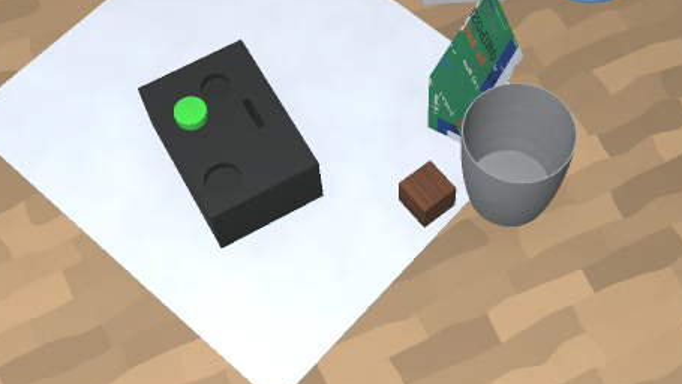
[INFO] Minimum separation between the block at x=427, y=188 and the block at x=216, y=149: 7 centimeters
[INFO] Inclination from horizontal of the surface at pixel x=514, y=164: 0 deg
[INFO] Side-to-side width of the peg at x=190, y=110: 3 centimeters
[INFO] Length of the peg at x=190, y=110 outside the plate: 1 centimeter
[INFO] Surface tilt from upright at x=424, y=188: 90 deg
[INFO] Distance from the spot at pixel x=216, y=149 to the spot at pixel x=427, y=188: 19 centimeters
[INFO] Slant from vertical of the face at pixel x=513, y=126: 7 deg
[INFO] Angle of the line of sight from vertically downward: 26 deg
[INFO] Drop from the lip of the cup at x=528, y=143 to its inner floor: 10 centimeters
